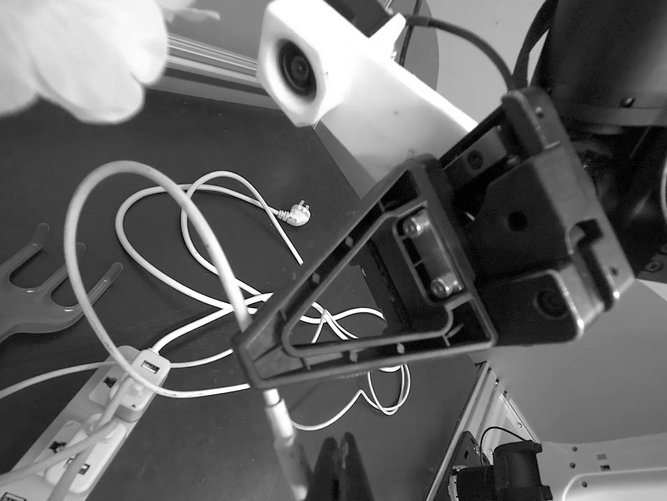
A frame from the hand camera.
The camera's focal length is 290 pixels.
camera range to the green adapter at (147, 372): 0.224 meters
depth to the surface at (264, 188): 0.502 meters
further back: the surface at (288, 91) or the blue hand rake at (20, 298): the blue hand rake at (20, 298)
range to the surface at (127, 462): 0.236 meters
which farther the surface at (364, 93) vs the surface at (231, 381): the surface at (231, 381)
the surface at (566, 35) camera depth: 0.115 meters
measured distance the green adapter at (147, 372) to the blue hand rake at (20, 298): 0.133 meters
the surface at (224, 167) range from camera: 0.476 meters
